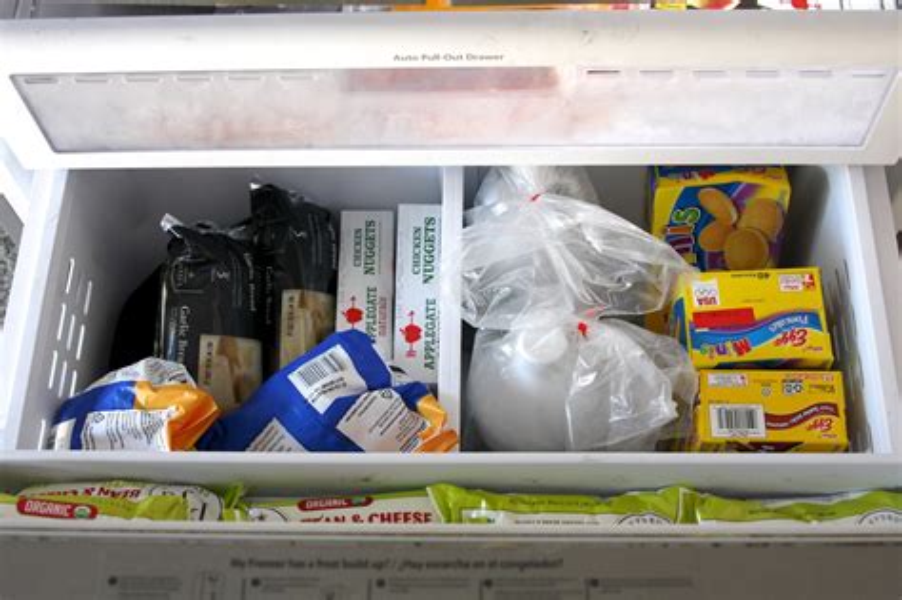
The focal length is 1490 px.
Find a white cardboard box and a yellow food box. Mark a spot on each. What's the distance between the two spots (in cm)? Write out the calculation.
White cardboard box: at (417, 290), depth: about 135.3 cm
Yellow food box: at (769, 412), depth: about 123.2 cm
Offset across the image: about 31.2 cm
Depth offset = 135.3 - 123.2 = 12.1 cm
Straight-line distance = sqrt(offset across the image^2 + depth offset^2) = sqrt(31.2^2 + 12.1^2) = 33.5 cm
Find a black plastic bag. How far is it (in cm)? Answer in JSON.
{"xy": [212, 311], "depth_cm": 131.6}
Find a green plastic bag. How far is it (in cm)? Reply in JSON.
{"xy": [562, 507], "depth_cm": 121.4}
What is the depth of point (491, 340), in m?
1.302
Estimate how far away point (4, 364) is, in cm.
124.0
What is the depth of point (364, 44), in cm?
114.4
